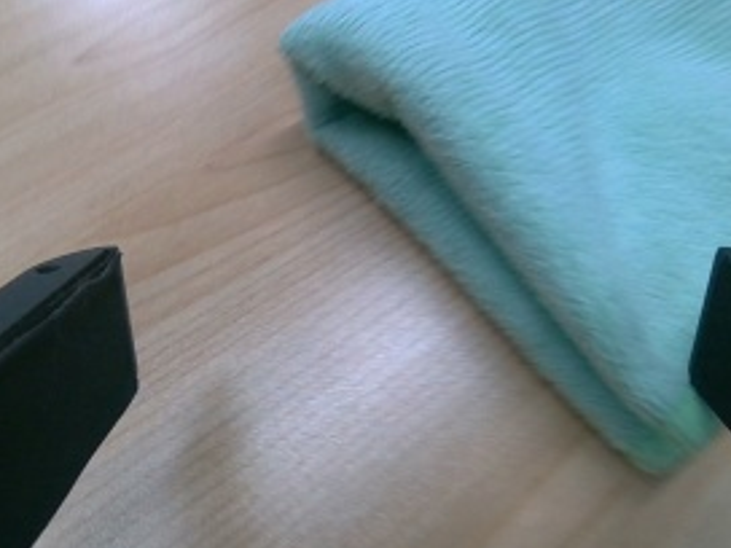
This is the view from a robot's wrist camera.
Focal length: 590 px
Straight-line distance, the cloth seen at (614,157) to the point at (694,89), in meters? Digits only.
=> 0.032
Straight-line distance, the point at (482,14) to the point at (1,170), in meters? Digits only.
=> 0.123
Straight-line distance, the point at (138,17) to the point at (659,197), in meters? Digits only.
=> 0.150
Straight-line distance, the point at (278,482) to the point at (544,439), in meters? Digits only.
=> 0.054
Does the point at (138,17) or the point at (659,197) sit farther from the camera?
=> point at (138,17)
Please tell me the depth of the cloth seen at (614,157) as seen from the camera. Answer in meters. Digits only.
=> 0.119
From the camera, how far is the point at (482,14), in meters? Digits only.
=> 0.128
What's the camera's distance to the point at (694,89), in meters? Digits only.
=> 0.131
